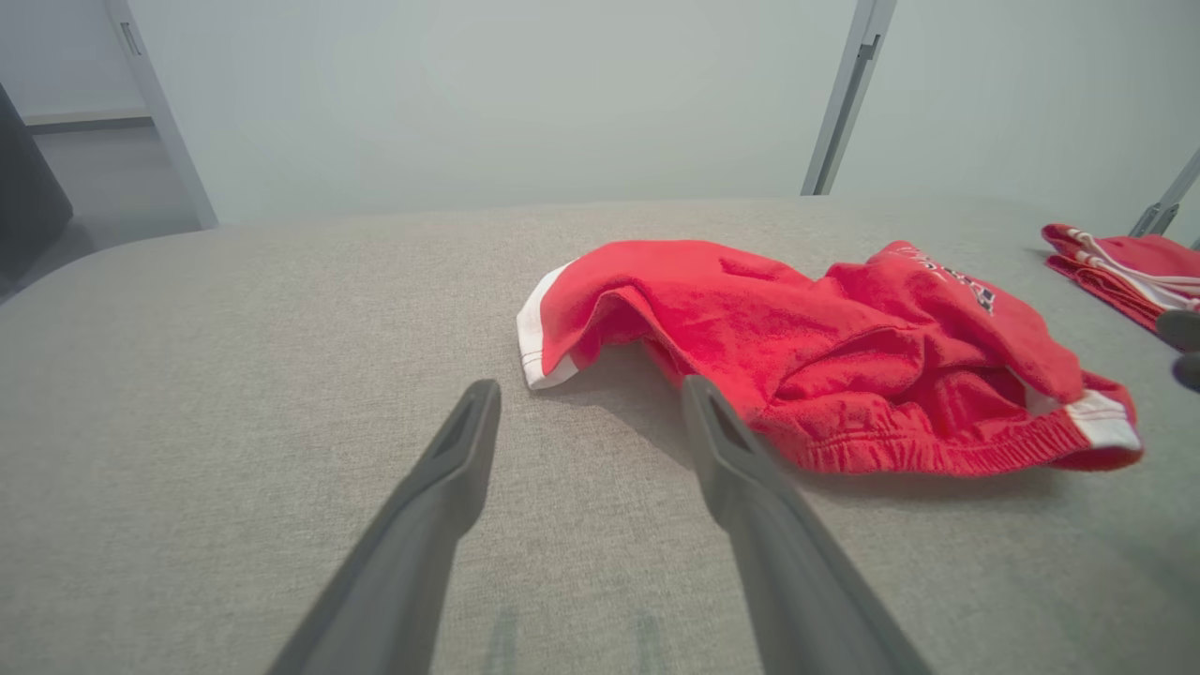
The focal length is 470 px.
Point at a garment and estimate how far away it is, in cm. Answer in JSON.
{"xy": [825, 348], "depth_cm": 19.5}
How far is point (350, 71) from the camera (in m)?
0.571
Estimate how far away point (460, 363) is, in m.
0.247
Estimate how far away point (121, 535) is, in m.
0.169
